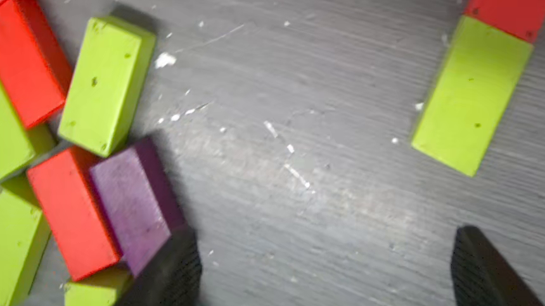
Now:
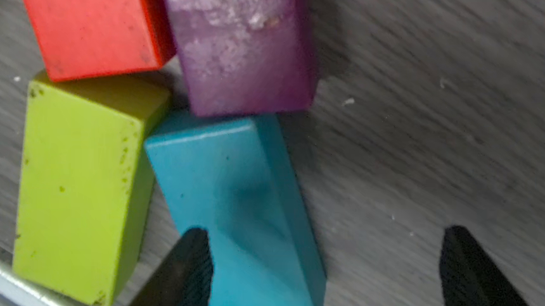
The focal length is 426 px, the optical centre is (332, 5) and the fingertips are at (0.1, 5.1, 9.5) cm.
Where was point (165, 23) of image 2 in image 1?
[116, 239]
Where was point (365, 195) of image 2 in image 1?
[233, 301]
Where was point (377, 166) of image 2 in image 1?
[233, 283]
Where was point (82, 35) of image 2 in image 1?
[83, 254]
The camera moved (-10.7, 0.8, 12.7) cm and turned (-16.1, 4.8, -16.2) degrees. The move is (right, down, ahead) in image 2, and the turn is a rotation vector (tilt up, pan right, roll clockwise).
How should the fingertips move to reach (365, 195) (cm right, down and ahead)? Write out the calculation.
In image 1: (233, 301)
Lens distortion: small
Without the rotation = (233, 301) rotated by (16.1, -4.8, 16.2) degrees = (154, 118)
Disparity in x = 154 - 365 = -211 px
Pixels from centre = 154 - 332 = -178 px
Depth = (focal length * move right - pixels from centre * move ahead) / disparity = (426 * (-10.7) - (-178) * 12.7) / (-211) = (-4558.2 - (-2260.6)) / (-211) = -2297.6 / (-211) = 10.9 cm
Right of the camera: about 0.8 cm
Down from the camera: about 4.5 cm
Offset = (right, down, depth) - fingertips = (0.8, 4.5, 10.9) - (0.1, 5.1, 9.5) = (0.7, -0.6, 1.4) cm
Between the fingers? maybe
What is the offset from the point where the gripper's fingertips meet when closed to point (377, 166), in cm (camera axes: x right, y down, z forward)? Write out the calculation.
In image 1: (233, 283)
Lens distortion: small
Without the rotation = (233, 283) rotated by (16.1, -4.8, 16.2) degrees = (157, 104)
Disparity in x = 157 - 377 = -220 px
Pixels from centre = 157 - 332 = -175 px
Depth = (focal length * move right - pixels from centre * move ahead) / disparity = (426 * (-10.7) - (-175) * 12.7) / (-220) = (-4558.2 - (-2222.5)) / (-220) = -2335.7 / (-220) = 10.6 cm
Right of the camera: about 1.1 cm
Down from the camera: about 3.8 cm
Offset = (right, down, depth) - fingertips = (1.1, 3.8, 10.6) - (0.1, 5.1, 9.5) = (1.0, -1.3, 1.1) cm
Between the fingers? no
